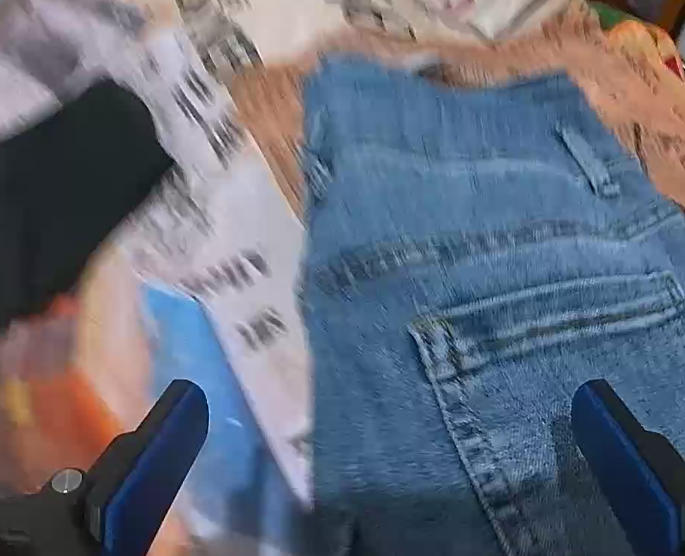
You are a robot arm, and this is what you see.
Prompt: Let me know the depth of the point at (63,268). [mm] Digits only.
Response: 310

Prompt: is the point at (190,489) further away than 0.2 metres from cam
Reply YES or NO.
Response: NO

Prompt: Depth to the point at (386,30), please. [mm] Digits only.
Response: 336

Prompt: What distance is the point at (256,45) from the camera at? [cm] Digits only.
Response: 32.1

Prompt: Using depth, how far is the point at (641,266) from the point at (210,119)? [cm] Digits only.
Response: 30.1

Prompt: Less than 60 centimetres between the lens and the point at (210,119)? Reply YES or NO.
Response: YES

